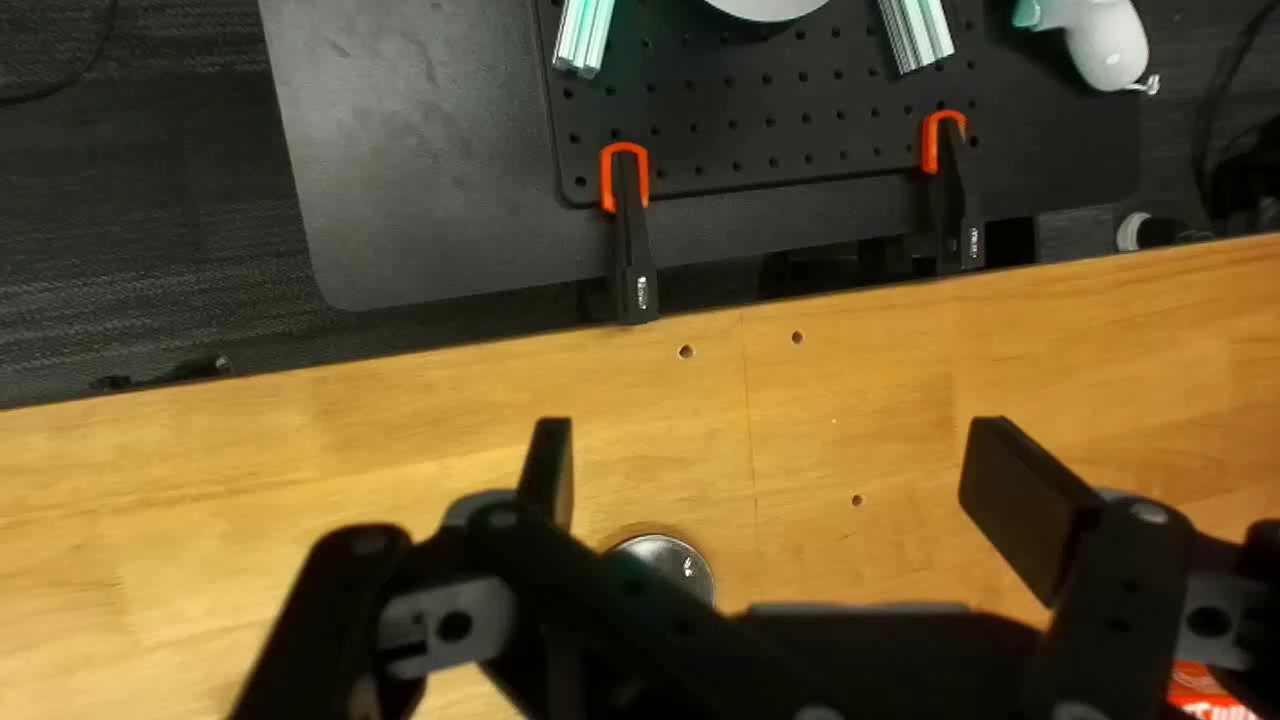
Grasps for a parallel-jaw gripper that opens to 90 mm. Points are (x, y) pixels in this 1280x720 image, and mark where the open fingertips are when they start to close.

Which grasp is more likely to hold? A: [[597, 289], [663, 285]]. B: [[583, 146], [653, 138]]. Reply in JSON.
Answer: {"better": "A", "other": "slips"}

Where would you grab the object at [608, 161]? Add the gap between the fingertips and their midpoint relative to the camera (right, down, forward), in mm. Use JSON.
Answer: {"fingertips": [[596, 232], [658, 232]], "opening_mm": 40, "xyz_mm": [-9, -83, 463]}

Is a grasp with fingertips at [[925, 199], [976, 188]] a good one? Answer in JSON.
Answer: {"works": true}

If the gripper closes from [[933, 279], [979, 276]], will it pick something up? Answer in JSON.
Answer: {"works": false, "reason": "slips"}

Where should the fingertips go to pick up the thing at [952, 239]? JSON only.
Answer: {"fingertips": [[906, 191], [983, 174]]}

